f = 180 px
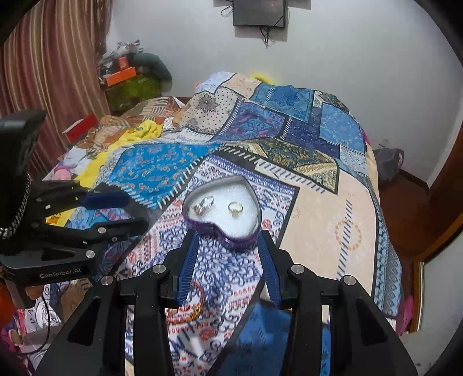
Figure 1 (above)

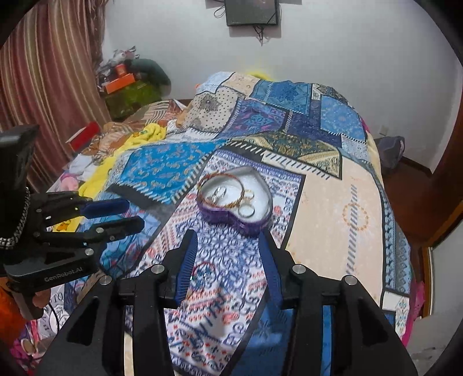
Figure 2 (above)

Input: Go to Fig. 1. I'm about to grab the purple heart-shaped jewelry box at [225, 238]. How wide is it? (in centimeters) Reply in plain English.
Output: Somewhere near 9.6 cm.
